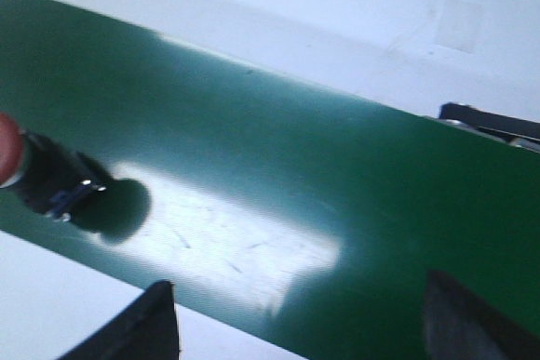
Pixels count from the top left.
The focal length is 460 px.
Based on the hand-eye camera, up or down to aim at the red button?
up
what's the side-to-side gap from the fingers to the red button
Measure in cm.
left by 13.2
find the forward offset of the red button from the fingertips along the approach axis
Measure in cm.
10.7
